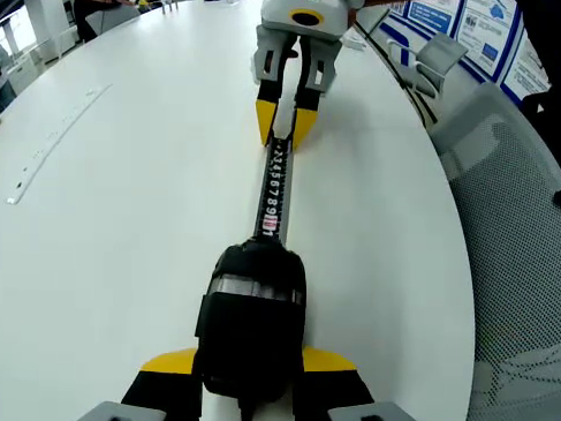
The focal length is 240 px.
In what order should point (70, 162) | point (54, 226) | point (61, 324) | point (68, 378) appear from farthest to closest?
point (70, 162), point (54, 226), point (61, 324), point (68, 378)

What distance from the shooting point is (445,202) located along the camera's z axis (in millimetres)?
262

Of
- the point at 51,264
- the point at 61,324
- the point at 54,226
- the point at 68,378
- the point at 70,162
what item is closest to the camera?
the point at 68,378

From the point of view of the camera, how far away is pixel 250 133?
278 mm

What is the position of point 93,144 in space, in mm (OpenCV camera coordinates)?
(-250, -99, 253)

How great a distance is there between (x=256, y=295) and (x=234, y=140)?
0.218 meters

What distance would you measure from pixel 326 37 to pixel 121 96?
34.5 centimetres

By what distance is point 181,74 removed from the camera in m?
0.368

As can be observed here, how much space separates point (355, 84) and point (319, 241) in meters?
0.341

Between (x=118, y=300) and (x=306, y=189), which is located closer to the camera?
(x=118, y=300)

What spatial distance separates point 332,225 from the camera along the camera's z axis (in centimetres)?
22.0

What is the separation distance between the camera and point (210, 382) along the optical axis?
0.257ft

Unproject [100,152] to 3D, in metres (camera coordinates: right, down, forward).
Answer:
(-0.226, -0.082, 0.244)

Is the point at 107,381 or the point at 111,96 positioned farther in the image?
the point at 111,96

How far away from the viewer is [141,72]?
1.262 ft

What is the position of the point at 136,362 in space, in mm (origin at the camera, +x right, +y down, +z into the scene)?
(-106, 112, 131)

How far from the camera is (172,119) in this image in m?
0.285

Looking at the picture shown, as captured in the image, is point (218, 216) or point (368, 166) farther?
point (368, 166)

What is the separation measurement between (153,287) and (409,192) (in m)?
0.282

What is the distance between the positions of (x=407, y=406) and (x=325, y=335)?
10.8cm

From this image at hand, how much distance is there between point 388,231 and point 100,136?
1.244ft

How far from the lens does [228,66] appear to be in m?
0.393

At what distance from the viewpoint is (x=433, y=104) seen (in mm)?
1943
